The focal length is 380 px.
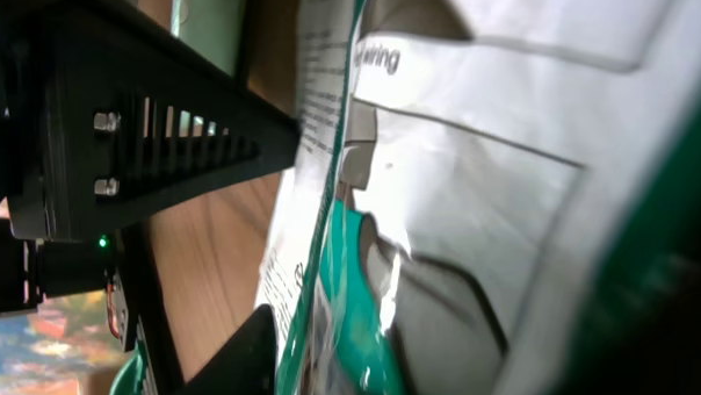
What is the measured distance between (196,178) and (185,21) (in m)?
0.082

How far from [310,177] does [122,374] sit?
0.326 meters

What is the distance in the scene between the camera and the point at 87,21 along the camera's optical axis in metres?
0.087

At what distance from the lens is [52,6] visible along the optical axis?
0.085m

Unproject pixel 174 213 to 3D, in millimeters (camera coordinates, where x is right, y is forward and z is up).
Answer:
(-139, 293, -12)

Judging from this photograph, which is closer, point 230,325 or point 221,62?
point 221,62

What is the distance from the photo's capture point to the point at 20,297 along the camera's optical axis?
34.0 centimetres

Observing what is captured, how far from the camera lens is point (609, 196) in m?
0.064

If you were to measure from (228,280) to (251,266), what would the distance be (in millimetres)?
34

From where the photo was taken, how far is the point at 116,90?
9.6 centimetres

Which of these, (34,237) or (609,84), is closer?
(609,84)

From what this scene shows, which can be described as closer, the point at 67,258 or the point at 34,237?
the point at 34,237

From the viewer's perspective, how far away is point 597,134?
0.213 ft

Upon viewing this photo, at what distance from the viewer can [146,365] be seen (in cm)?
31.3

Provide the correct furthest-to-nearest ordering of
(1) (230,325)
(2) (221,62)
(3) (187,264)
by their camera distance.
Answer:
(3) (187,264) → (1) (230,325) → (2) (221,62)

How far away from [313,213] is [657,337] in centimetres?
9.8

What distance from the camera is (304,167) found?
14.2 cm

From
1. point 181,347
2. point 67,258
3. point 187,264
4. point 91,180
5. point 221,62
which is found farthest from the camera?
point 67,258

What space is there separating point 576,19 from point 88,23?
0.343 feet

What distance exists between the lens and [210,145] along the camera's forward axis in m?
0.123

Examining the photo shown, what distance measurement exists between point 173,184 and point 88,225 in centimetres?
2.7

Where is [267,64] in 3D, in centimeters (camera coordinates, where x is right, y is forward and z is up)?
(-3.7, 16.5, 5.9)

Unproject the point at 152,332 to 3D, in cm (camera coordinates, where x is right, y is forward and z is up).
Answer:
(-17.2, 32.0, -11.7)
